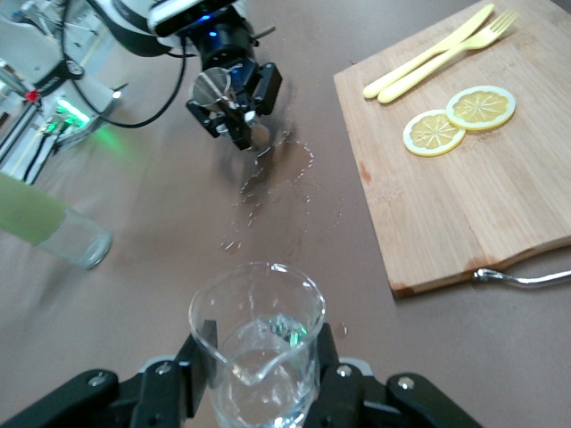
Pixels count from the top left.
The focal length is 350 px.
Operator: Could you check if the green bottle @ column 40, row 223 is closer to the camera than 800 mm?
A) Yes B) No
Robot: A
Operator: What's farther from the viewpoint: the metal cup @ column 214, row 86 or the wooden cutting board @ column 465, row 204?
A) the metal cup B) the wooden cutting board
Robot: A
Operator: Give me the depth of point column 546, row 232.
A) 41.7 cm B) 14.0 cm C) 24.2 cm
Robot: C
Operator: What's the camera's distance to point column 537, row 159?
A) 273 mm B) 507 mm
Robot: A
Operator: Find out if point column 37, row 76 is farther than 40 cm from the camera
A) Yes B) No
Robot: A
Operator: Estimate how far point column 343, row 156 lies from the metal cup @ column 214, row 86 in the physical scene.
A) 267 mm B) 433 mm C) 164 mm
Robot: C
